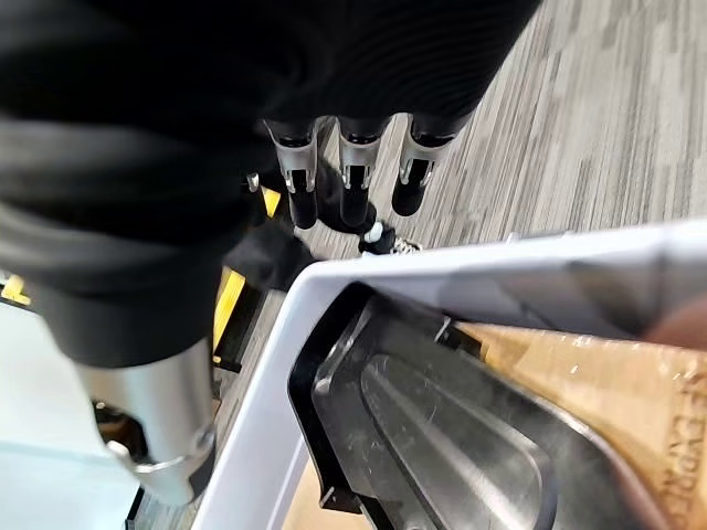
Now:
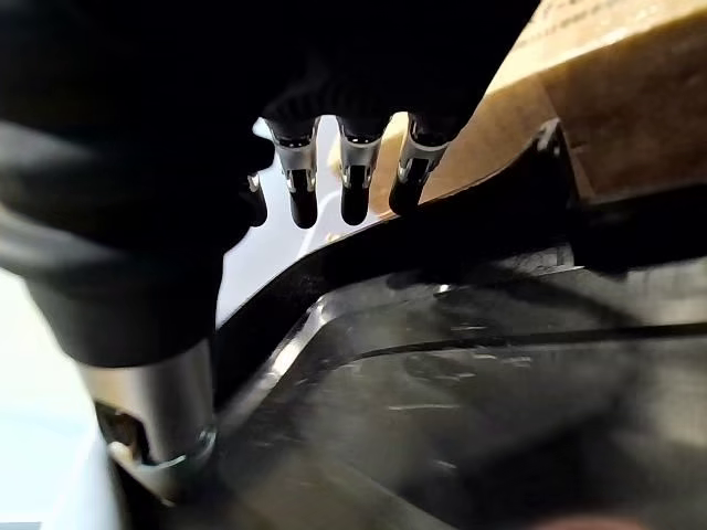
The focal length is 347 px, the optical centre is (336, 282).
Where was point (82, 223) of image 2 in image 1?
on the gripper
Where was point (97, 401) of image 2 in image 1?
on the gripper
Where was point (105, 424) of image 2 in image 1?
on the gripper
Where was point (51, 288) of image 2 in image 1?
on the gripper
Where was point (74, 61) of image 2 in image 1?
on the gripper
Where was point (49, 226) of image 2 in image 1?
on the gripper
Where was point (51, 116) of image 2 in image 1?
on the gripper
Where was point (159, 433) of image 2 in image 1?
on the gripper
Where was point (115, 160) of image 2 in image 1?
on the gripper
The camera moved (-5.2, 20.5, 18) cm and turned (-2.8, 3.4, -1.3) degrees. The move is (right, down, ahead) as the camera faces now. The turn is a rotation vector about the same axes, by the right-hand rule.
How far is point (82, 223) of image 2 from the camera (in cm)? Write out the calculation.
Match in image 1: it moves with the camera, so can't triangulate
Depth by eye ≈ 4.8 cm
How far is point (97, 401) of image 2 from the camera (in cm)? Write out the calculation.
Match in image 1: it moves with the camera, so can't triangulate
Depth by eye ≈ 6.9 cm
